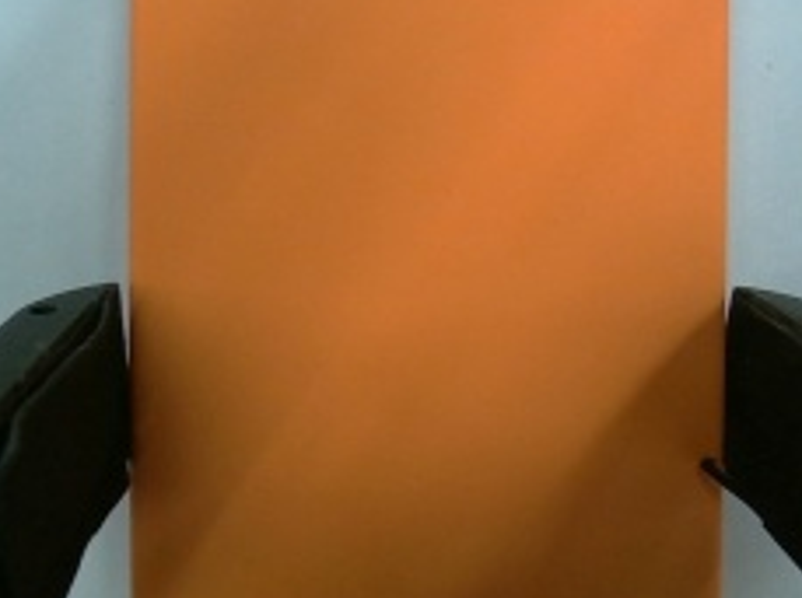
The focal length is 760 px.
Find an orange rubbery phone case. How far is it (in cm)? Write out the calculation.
Pixel: (429, 75)
Opposite edges: (134, 328), (719, 328)
Size in the image = 719 - 134 = 585 px
Real size ≈ 6.9 cm
Depth = focal length * real size / size in the image = 760 * 6.9 / 585 = 9.0 cm
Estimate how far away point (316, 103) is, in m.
0.088
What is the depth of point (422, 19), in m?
0.088
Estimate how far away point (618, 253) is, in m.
0.088
